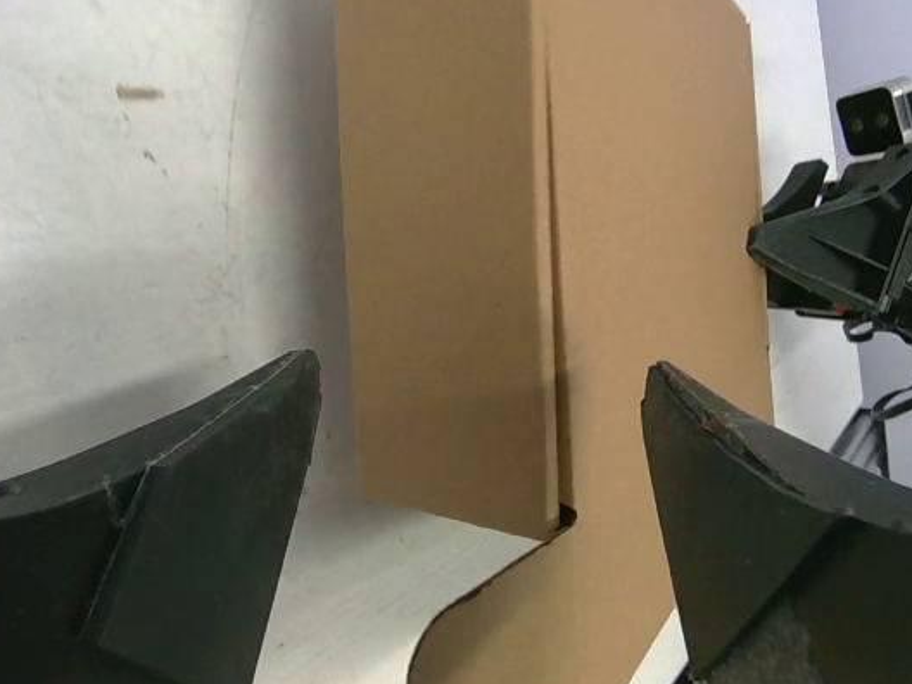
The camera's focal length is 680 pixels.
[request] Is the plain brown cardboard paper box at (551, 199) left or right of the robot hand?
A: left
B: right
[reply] B
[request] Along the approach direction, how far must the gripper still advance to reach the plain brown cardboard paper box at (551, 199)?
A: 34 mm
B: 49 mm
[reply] A
